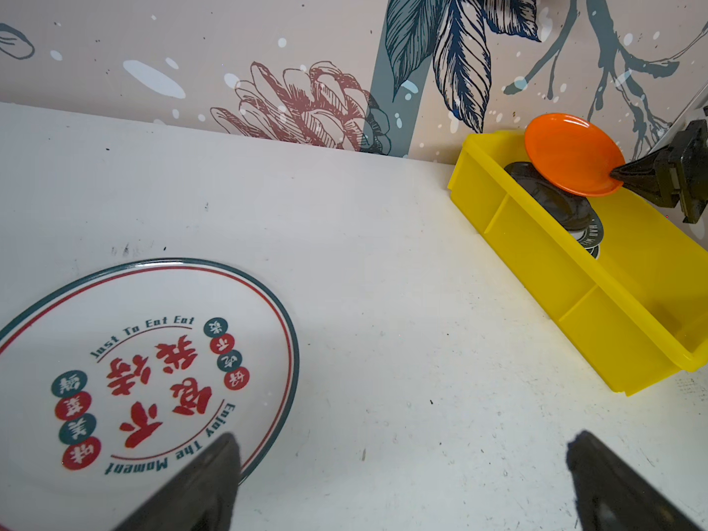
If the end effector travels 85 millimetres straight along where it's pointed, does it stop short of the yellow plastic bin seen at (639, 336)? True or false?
True.
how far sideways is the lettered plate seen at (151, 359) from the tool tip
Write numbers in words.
One hundred ninety-three millimetres to the left.
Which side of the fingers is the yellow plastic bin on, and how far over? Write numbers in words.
Two hundred forty-six millimetres to the right.
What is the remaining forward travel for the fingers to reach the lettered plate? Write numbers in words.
One hundred forty millimetres.
